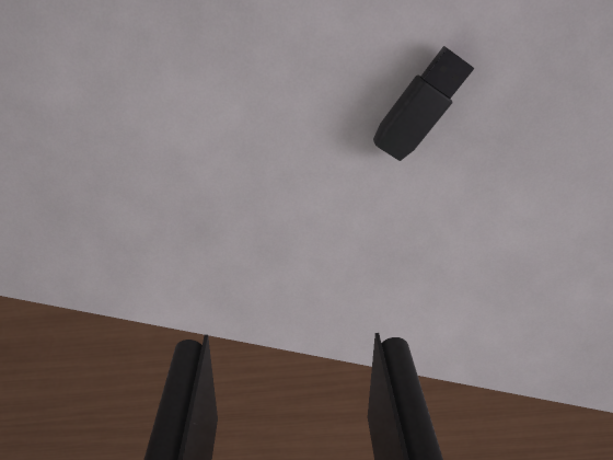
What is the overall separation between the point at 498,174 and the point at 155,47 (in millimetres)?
133

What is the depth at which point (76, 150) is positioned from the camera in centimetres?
18.6

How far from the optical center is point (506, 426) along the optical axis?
0.885 feet

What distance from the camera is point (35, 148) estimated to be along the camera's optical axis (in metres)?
0.186

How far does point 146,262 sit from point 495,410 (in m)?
0.190

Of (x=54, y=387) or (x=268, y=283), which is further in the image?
(x=54, y=387)

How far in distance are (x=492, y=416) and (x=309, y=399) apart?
96mm

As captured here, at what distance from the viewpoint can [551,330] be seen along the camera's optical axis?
0.235 meters

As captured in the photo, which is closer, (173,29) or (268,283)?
(173,29)

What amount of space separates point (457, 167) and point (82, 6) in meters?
0.142

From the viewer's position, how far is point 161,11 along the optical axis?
16.3cm

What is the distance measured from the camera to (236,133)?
0.604 ft

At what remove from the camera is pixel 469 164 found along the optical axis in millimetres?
193

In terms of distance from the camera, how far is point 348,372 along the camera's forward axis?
9.77 inches

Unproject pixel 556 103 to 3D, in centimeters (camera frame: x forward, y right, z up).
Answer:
(18.1, 8.8, 4.5)

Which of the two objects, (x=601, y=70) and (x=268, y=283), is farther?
(x=268, y=283)

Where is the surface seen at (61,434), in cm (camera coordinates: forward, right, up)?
(26.9, -13.2, -11.0)
